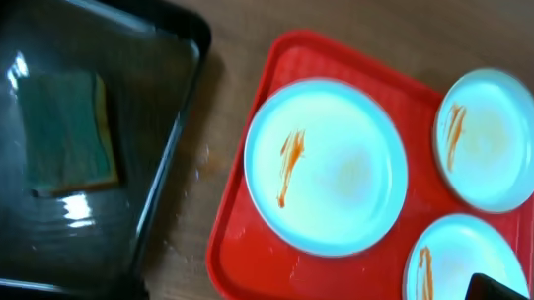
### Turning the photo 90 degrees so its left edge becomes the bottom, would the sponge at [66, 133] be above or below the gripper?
Below

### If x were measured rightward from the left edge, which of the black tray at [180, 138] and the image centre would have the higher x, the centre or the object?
The centre

